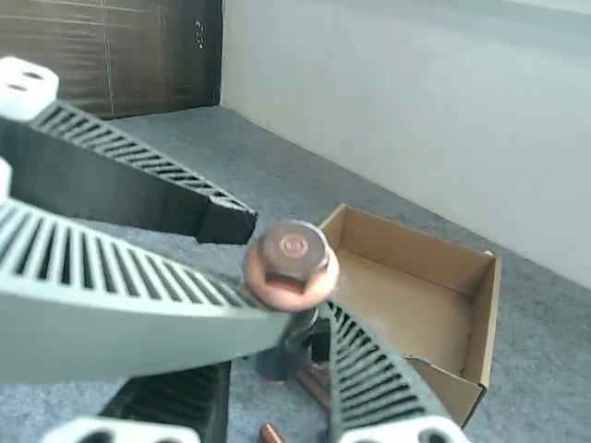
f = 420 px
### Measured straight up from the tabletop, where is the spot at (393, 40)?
Its height is 20.0 cm.

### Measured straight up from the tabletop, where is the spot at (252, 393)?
It's 0.0 cm up.

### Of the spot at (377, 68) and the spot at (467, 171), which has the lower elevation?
It's the spot at (467, 171).

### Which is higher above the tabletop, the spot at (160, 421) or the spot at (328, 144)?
It's the spot at (160, 421).

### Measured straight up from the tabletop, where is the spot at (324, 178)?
It's 0.0 cm up.

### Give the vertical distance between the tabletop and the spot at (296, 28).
It's 19.0 cm up.

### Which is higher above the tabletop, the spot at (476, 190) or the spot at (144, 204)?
It's the spot at (144, 204).

